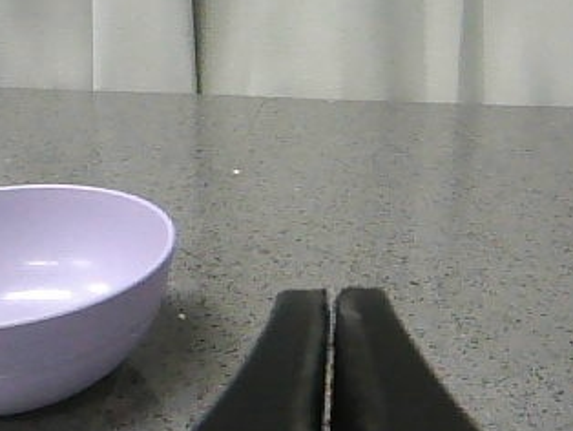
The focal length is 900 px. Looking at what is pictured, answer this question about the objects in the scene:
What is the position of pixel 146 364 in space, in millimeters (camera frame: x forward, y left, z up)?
(393, 58, -62)

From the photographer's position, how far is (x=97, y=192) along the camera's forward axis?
0.417m

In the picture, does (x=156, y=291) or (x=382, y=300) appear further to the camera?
(x=156, y=291)

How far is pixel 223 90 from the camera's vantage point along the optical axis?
824mm

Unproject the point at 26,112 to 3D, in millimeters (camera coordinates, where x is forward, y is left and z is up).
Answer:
(759, 214, 86)

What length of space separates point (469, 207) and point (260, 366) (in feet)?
1.584

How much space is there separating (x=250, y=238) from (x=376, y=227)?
0.248 feet

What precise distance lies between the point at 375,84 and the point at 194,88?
0.163 meters

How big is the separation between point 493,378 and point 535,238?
156mm

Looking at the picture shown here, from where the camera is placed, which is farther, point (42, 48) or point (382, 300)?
point (42, 48)

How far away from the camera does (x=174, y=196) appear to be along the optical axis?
581 mm

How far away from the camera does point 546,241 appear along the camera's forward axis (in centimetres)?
51.6

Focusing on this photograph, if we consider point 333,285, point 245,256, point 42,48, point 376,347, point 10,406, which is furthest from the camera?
point 42,48

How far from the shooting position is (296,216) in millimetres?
551

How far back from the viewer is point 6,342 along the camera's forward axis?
31.1 cm

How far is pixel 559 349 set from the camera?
405 mm

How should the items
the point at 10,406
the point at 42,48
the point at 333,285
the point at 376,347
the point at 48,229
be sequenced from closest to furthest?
the point at 376,347 → the point at 10,406 → the point at 48,229 → the point at 333,285 → the point at 42,48

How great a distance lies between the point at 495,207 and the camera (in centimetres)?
56.5

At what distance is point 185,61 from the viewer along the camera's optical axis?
2.645 feet

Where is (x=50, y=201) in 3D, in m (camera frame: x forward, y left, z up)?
(0.421, 0.107, 0.007)

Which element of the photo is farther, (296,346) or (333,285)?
(333,285)

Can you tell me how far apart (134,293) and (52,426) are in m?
0.062

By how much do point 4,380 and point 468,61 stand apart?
0.572m
